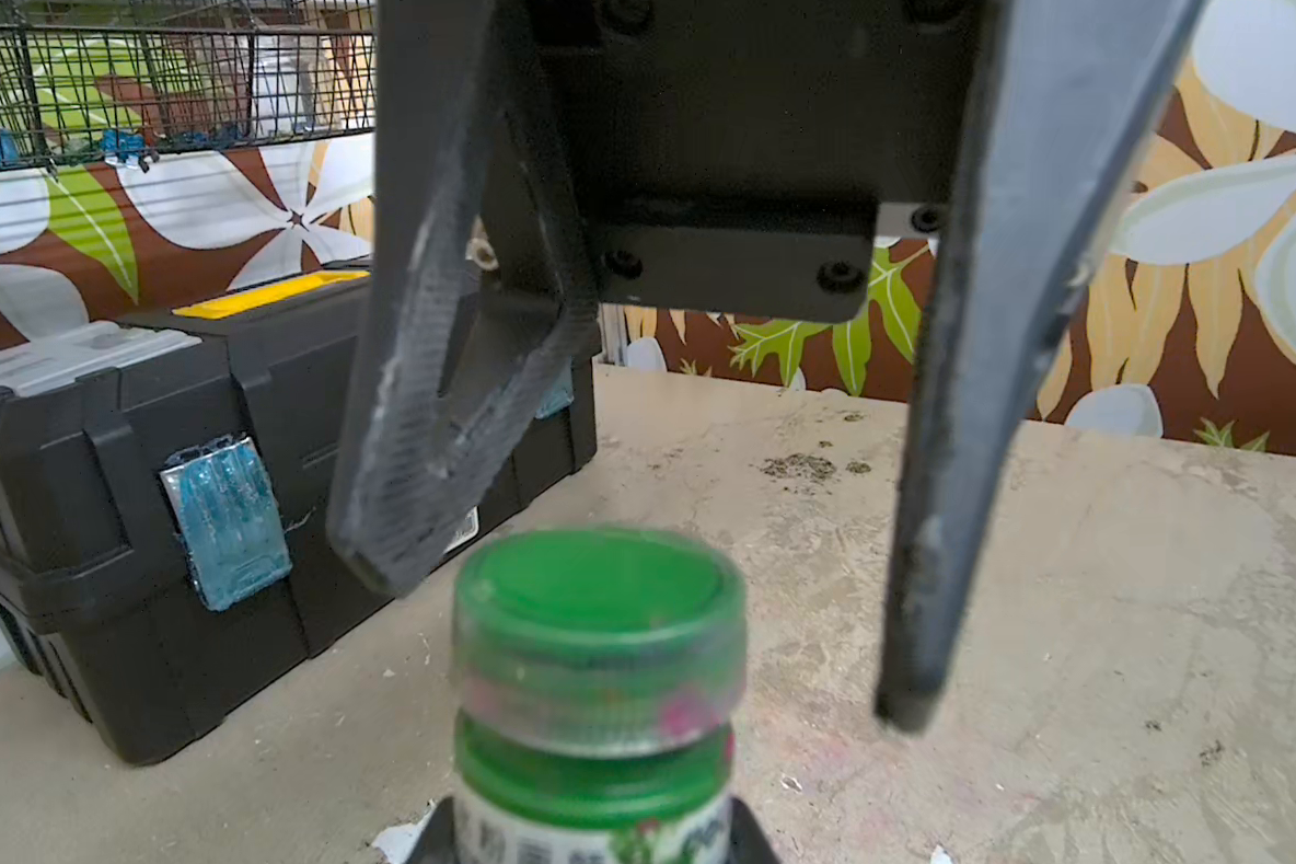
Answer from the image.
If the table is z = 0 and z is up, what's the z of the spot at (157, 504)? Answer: 0.128m.
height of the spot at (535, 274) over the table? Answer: 0.240m.
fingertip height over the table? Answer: 0.182m.
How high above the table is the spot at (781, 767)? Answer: 0.000m.
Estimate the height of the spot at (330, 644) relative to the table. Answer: 0.000m.
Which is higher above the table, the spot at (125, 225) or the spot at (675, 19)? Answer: The spot at (675, 19).
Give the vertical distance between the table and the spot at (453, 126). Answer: 0.265m.
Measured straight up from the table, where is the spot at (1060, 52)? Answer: 0.264m.
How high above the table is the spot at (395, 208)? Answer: 0.256m.
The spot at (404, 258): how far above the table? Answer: 0.251m.
